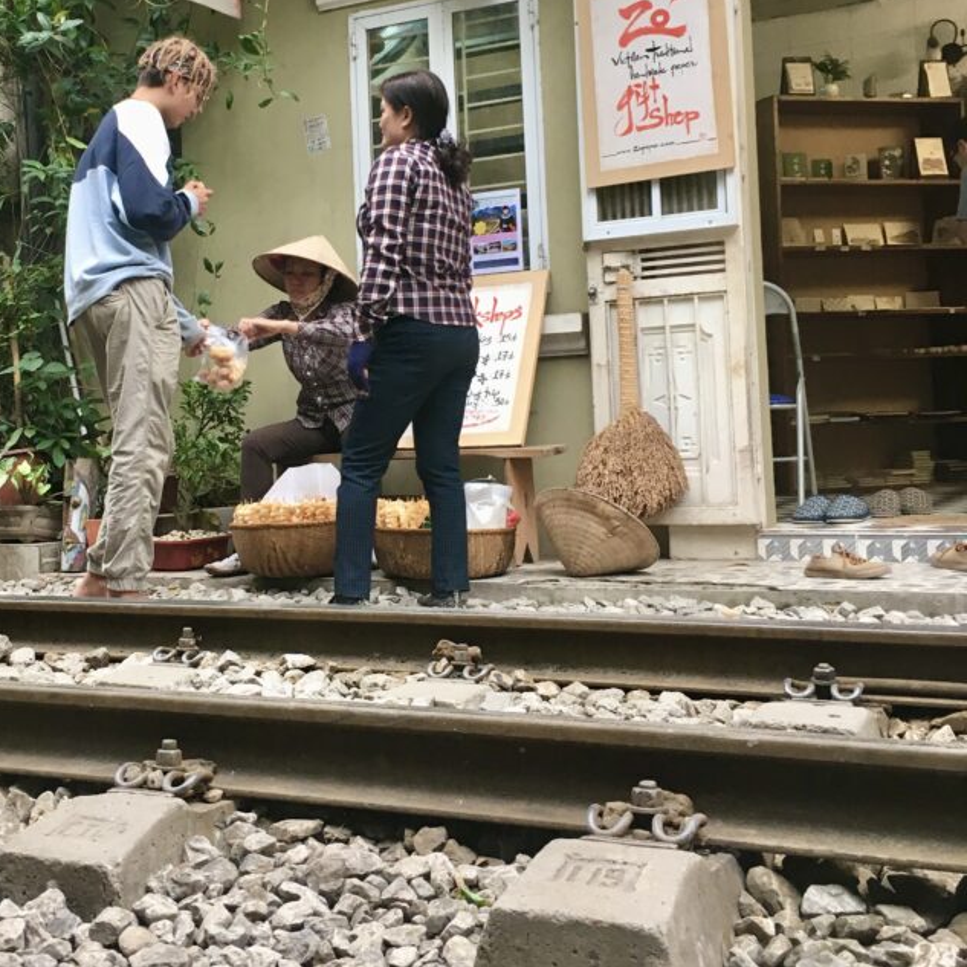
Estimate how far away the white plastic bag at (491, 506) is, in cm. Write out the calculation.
Edge pixels: (488, 480), (488, 530)
True size ≈ 22.2 cm
Size in the image = 530 - 480 = 50 px
Focal length ≈ 1360 px
Distance = focal length × true size / size in the image = 1360 × 22.2 / 50 = 603.8 cm
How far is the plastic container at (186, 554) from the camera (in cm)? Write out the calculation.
Edge pixels: (153, 550), (229, 550)
True size ≈ 37.8 cm
Size in the image = 229 - 153 = 76 px
Distance = focal length × true size / size in the image = 1360 × 37.8 / 76 = 676.4 cm
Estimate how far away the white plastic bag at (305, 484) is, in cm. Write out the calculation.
Edge pixels: (265, 494), (338, 489)
True size ≈ 34.0 cm
Size in the image = √((338 - 265)² + (494 - 489)²) = 73 px
Distance = focal length × true size / size in the image = 1360 × 34.0 / 73 = 633.4 cm
